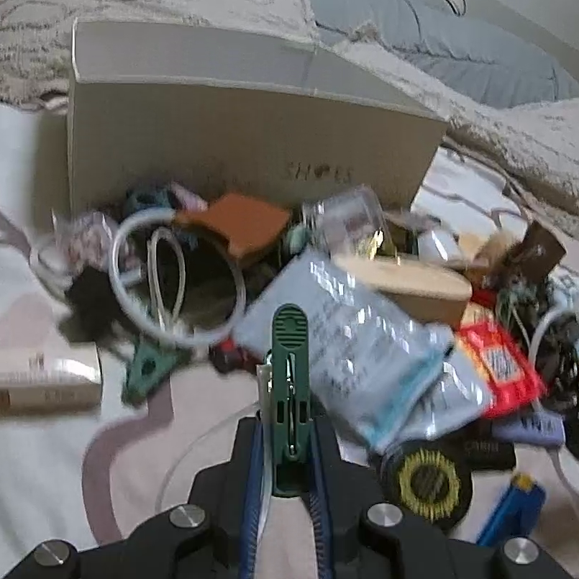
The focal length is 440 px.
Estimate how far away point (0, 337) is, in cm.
18.5
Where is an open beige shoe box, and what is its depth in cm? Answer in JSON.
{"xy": [243, 142], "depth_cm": 28.0}
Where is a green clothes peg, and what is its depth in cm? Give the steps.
Pixel: (288, 380)
Endpoints: (287, 304), (287, 498)
Size in the image = 498 - 304 = 194 px
Real size ≈ 5.4 cm
Distance = focal length × real size / size in the image = 440 × 5.4 / 194 = 12.2 cm
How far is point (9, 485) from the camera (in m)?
0.137
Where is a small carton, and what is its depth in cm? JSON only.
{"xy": [38, 387], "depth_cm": 15.7}
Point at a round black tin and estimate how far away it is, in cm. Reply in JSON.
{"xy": [426, 484], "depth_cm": 17.6}
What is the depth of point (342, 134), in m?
0.307
